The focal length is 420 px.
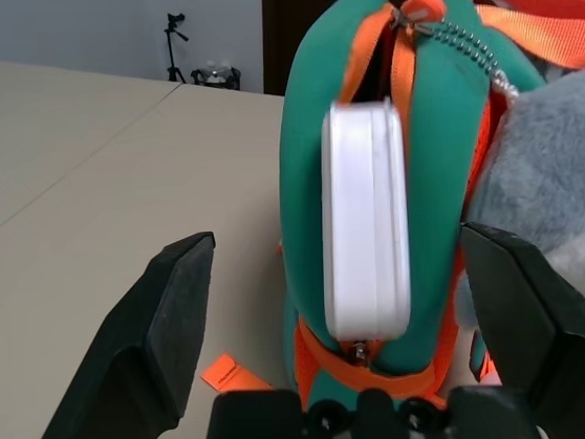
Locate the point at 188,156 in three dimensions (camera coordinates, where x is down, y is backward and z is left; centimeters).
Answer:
(-8.4, -56.0, 13.8)

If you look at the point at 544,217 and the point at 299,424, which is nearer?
the point at 299,424

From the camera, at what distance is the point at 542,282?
0.263 feet

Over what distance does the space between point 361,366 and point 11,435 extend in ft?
0.748

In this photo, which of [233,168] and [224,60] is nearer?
[233,168]

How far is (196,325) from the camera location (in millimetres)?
104

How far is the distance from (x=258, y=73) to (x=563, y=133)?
2771 millimetres

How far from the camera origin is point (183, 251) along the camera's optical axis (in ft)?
0.341

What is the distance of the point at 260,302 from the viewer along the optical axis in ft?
1.183

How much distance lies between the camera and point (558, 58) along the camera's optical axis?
0.184 metres

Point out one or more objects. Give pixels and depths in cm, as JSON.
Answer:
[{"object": "flat white hard pencil case", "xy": [367, 220], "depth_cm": 14.6}]

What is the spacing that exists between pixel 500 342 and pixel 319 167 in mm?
105

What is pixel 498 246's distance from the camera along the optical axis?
0.310ft

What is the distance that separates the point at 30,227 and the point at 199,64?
2.631 m

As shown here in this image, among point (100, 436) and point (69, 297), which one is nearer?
point (100, 436)

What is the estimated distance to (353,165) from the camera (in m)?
0.150

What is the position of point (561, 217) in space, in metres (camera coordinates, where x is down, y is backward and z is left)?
(-0.001, -0.124, -0.084)

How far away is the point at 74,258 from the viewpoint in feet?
1.283
